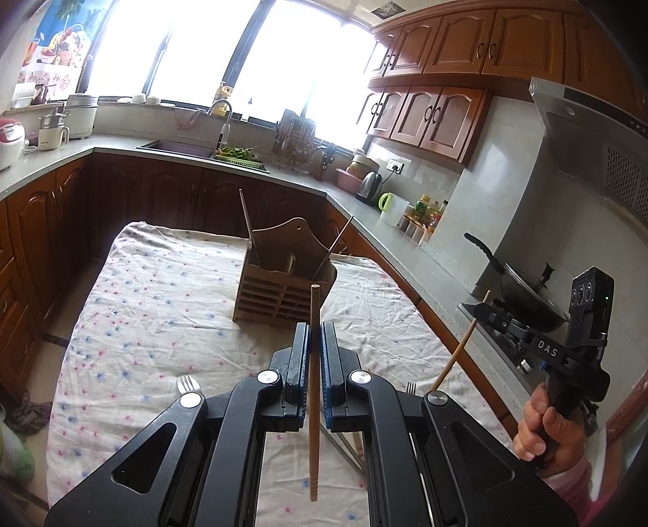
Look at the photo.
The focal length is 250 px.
Find the true width of the wooden holder near (x=273, y=295). Measure in cm. Tell me briefly.
Probably around 14.7 centimeters.
Find the distance between the fork near (x=187, y=385) and the camera. Measure in cm. Tell me briefly.
Approximately 27.0 centimeters.
From this vantage point, how far off is the wooden holder near (x=273, y=295)? Measure in cm. Tell me briefly.
It's roughly 39.6 centimeters from the lens.
